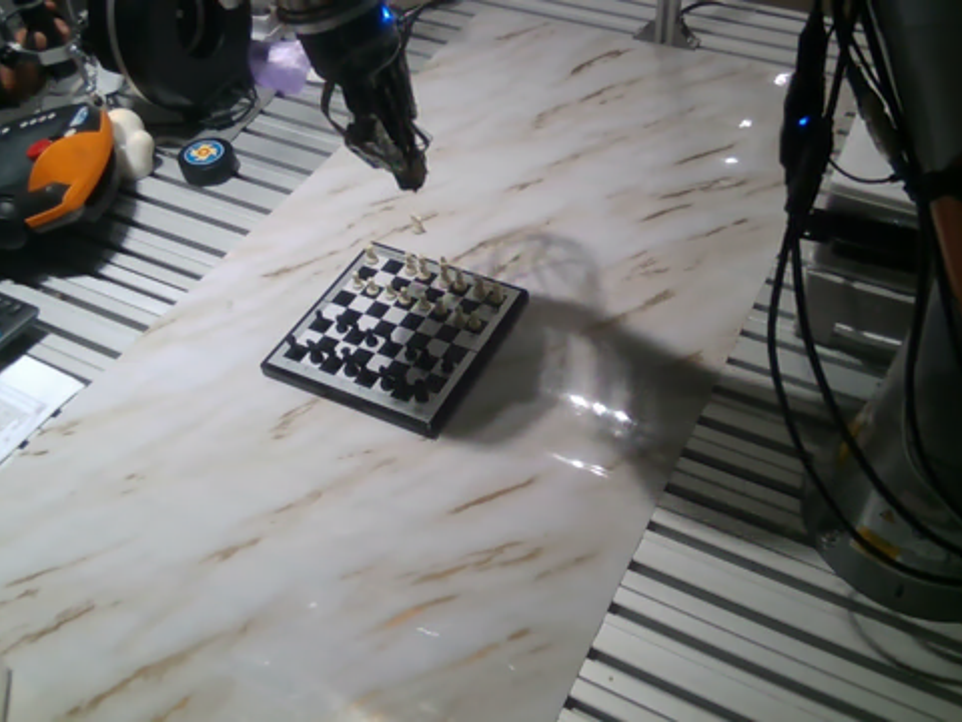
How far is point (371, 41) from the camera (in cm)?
71.0
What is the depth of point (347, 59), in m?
0.712
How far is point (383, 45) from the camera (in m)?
0.718
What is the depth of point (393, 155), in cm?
77.3
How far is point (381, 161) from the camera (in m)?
0.783
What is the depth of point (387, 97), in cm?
75.3
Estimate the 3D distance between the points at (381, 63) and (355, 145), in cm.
6.7
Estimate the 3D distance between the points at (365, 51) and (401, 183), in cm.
13.8
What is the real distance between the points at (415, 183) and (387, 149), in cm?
6.9
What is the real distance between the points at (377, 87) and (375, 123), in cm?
2.9
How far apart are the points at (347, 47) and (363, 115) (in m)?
0.056
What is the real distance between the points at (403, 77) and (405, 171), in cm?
8.3
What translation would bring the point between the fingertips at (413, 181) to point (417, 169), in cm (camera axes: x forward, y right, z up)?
-0.3, 0.4, 1.0
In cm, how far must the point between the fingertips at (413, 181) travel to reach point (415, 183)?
1.5
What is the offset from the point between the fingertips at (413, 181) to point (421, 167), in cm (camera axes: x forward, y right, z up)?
-0.6, 0.8, 1.2
